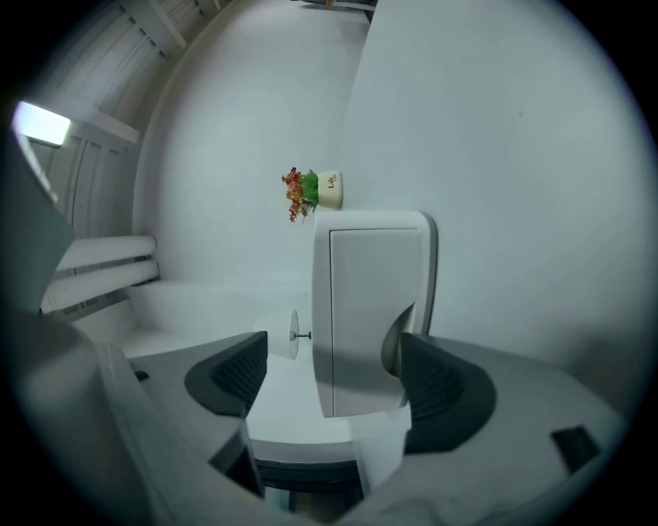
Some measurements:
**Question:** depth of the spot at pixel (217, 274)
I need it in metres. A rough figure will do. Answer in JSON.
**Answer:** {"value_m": 1.06}

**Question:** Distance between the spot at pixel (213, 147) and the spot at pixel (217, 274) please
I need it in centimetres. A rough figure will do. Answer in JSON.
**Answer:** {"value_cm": 103}

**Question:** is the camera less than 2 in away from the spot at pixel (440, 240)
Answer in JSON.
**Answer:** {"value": false}

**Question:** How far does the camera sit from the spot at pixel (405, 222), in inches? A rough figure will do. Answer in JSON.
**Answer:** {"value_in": 4}

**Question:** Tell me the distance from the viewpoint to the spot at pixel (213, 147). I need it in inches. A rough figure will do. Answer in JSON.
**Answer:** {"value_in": 35}

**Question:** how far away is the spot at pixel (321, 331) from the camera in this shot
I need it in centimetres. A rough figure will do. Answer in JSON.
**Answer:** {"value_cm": 9}

